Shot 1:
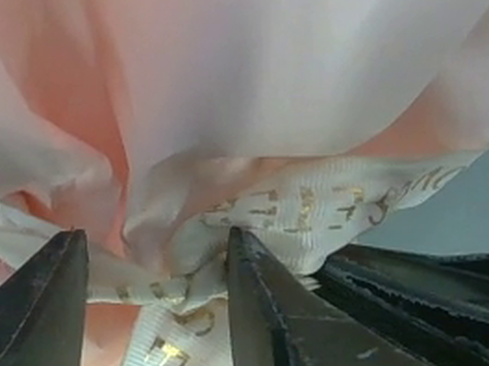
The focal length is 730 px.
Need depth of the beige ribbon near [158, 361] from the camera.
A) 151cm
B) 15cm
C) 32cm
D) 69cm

B

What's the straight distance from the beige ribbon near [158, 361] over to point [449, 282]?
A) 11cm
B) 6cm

B

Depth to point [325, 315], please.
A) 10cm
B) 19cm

A

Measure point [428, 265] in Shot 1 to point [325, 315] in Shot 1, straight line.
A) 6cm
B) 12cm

A

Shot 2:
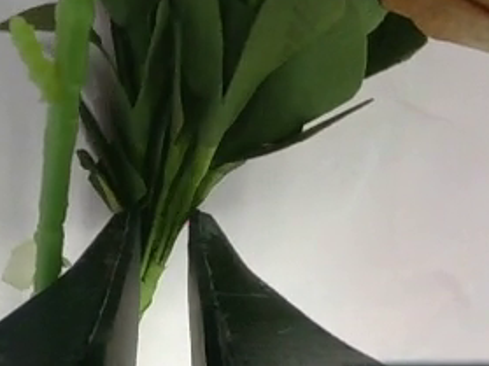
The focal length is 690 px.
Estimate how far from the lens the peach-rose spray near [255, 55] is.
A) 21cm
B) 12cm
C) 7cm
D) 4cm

B

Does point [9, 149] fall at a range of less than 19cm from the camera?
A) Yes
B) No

A

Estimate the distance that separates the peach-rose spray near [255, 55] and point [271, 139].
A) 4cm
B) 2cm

B

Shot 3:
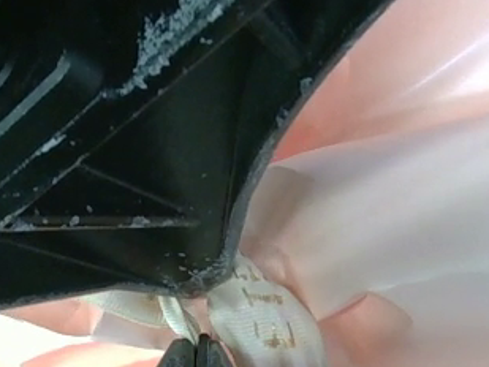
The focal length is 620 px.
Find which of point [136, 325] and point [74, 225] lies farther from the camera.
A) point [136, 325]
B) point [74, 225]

A

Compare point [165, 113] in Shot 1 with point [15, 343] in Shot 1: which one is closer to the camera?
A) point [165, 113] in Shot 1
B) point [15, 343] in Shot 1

B

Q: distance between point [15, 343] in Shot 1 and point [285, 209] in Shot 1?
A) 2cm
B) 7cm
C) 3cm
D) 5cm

B

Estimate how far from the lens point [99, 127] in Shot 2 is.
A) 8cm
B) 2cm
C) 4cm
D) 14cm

D

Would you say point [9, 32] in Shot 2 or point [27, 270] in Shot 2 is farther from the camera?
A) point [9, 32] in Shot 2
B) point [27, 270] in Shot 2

B

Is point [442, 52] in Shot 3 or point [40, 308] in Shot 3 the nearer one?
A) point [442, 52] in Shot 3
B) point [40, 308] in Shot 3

B

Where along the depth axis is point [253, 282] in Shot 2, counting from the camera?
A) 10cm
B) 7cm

A

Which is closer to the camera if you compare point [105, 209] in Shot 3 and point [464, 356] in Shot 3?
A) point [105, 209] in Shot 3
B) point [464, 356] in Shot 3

A

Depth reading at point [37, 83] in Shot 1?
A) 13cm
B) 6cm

A

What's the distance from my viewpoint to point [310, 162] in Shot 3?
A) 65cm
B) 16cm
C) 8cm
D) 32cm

B

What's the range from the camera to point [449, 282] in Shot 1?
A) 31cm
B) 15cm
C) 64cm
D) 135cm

B

